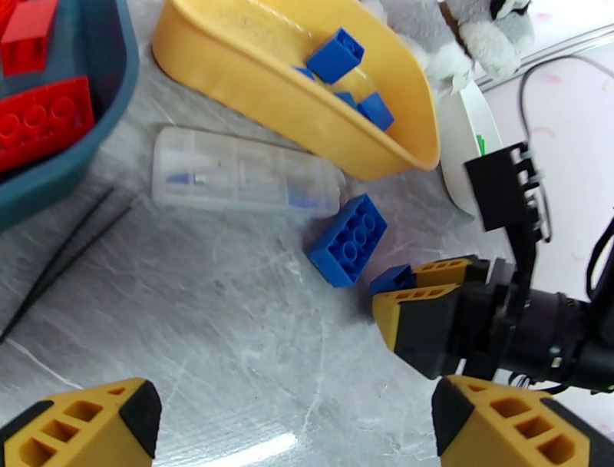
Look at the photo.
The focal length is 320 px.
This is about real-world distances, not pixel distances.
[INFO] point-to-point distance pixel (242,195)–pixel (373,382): 17.2 cm
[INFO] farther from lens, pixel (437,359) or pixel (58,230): Pixel (437,359)
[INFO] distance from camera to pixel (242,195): 17.7 cm
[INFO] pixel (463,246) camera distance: 38.1 cm
